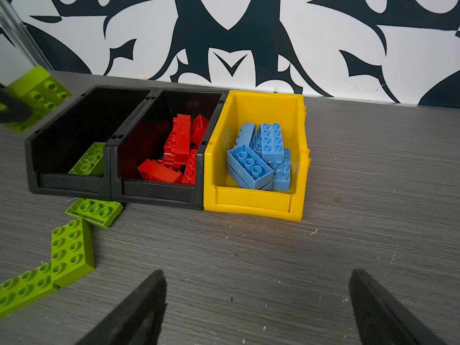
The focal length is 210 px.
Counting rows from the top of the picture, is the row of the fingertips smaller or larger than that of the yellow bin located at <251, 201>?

The row number is larger for the fingertips.

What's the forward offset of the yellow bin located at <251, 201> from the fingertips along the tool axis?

Close to 5.5 in.

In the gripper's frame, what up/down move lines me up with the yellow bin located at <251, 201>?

Move the gripper 2.6 in down.

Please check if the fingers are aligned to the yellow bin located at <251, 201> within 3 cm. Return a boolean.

false

